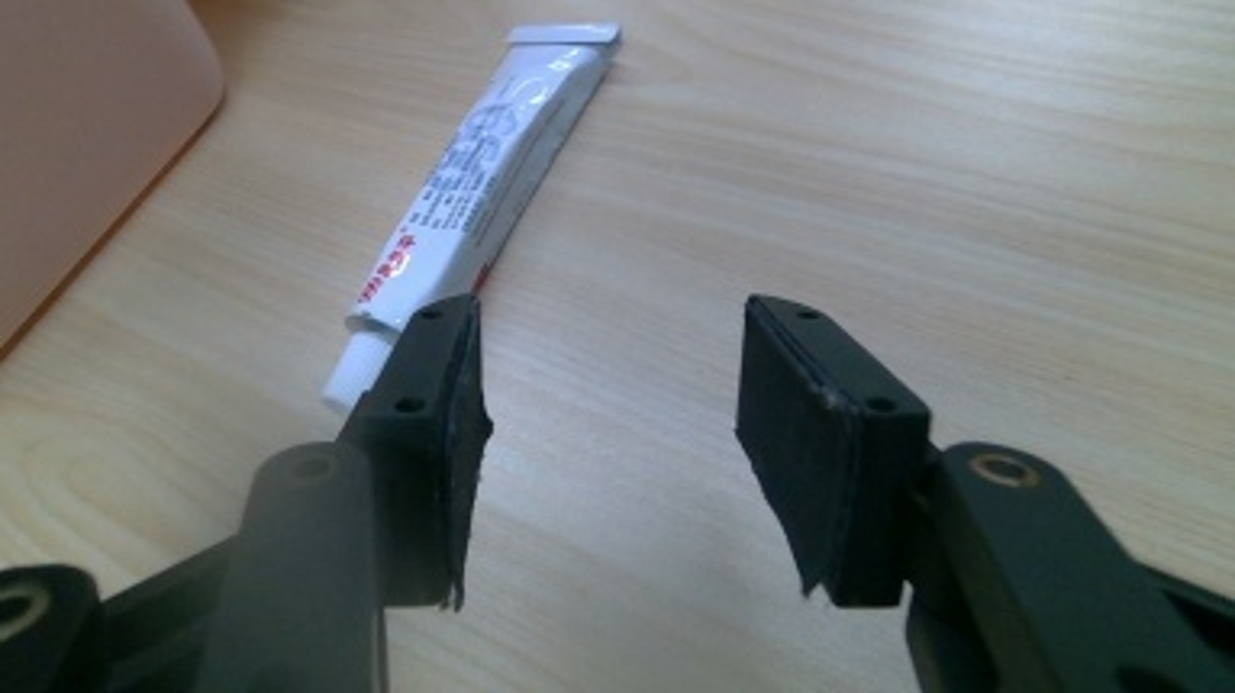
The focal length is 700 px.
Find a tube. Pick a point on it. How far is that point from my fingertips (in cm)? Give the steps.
Where the fingertips would meet: pixel (605, 346), depth ≈ 11.2 cm
Tube: pixel (491, 195), depth ≈ 17.3 cm
Forward = object depth - fingertip depth = 17.3 - 11.2 = 6.1 cm
Right of the fingertips ≈ -2.3 cm
Down from the fingertips ≈ -3.4 cm
Distance = sqrt(forward^2 + right^2 + down^2) = sqrt(6.1^2 + (-2.3)^2 + (-3.4)^2) = 7.4 cm
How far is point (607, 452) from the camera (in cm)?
15.2
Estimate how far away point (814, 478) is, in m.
0.076
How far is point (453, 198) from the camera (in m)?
0.170
